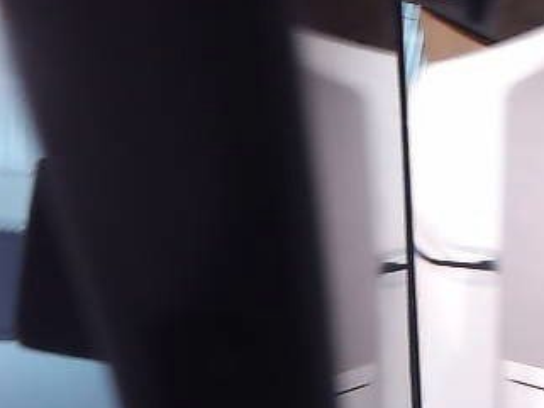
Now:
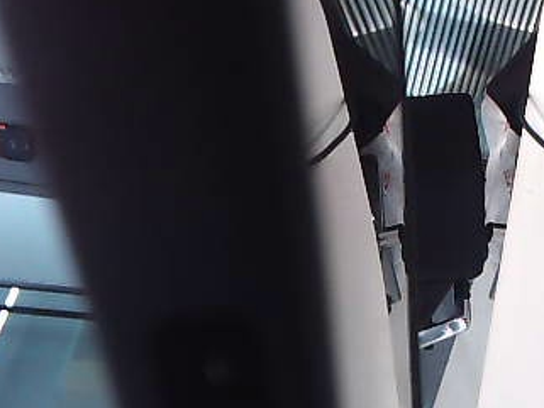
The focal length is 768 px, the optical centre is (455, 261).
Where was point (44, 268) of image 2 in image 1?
out of view
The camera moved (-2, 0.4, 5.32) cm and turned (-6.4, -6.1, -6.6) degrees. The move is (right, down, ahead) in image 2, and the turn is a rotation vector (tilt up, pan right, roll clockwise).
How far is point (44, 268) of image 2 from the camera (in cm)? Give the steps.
Match in image 1: out of view, so can't triangulate
Estimated depth ≈ 291.0 cm
